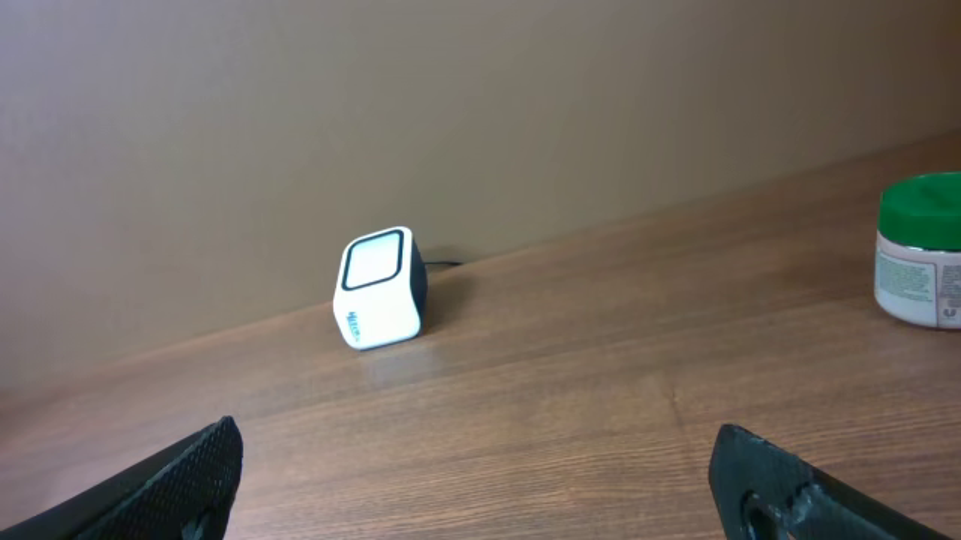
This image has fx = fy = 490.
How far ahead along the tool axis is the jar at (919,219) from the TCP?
about 209 millimetres

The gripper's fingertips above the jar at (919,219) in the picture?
no

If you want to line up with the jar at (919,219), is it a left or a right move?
right

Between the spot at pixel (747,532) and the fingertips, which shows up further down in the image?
the spot at pixel (747,532)

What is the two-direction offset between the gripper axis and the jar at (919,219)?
268 millimetres to the right and 23 millimetres down

